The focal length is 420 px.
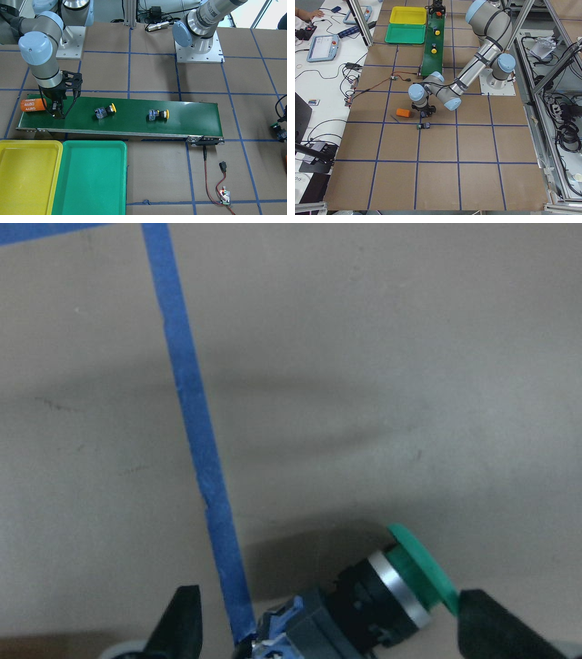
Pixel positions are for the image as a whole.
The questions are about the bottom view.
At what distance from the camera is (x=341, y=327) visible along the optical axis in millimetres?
170

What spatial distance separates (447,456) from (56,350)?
0.523ft

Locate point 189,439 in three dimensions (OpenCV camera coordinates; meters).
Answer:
(-0.041, -0.001, 0.164)

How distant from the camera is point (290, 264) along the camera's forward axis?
16.9 centimetres

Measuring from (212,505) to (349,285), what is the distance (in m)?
0.104

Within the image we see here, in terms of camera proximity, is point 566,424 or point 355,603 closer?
point 355,603

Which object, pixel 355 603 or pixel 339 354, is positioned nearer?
pixel 355 603

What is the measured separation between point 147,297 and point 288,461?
0.277ft

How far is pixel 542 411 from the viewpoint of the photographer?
0.576 ft

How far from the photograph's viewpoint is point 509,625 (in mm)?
115

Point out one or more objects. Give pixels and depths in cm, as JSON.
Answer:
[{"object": "green-capped button", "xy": [390, 594], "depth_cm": 14.7}]

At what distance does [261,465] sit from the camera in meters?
0.166

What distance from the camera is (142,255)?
0.165 metres

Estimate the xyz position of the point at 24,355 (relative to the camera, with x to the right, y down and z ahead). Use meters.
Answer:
(-0.103, -0.033, 0.161)

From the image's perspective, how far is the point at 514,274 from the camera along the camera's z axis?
176mm

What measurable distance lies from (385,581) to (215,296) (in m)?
0.125

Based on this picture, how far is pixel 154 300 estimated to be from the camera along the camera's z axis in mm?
165
